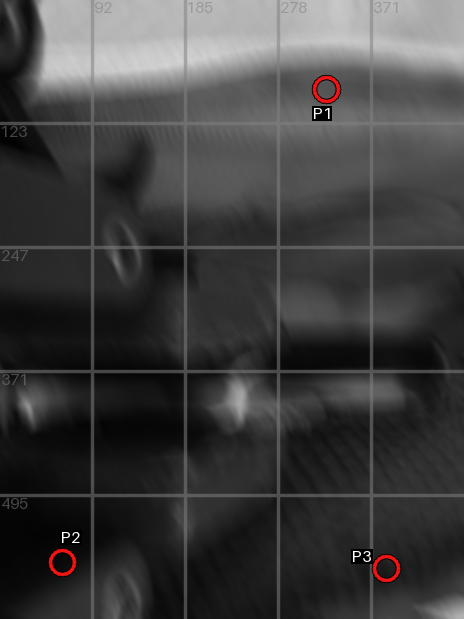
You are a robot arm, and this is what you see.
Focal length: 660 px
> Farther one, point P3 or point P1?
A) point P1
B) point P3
B)
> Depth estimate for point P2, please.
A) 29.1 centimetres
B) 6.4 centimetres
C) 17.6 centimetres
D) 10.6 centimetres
B)
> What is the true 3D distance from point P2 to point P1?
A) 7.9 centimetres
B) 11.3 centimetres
A)
